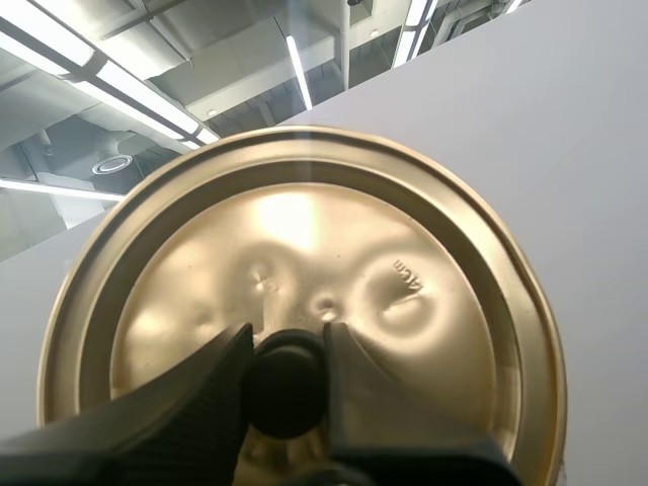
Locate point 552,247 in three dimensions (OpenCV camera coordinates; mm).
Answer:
(115, 3, 203)

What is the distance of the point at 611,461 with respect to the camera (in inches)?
6.97

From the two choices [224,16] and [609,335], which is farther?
[224,16]

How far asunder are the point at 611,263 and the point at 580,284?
0.019 meters

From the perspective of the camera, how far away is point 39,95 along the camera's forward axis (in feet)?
1.708

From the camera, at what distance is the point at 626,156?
20.7 cm

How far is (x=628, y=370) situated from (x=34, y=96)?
26.80 inches

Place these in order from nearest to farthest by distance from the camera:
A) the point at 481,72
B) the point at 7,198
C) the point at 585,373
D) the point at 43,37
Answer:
the point at 585,373, the point at 481,72, the point at 43,37, the point at 7,198

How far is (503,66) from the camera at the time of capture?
223mm

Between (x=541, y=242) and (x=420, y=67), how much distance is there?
0.389 feet

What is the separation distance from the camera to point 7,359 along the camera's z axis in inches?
8.19

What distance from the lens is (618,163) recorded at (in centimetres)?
20.7

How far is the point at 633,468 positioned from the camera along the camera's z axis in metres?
0.175

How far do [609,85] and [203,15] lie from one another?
1.562 feet

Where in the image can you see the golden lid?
[305, 233]

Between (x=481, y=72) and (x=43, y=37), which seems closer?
(x=481, y=72)

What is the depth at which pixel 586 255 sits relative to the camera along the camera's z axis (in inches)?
7.87

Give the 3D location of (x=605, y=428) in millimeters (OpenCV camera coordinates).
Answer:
(127, 87, 180)
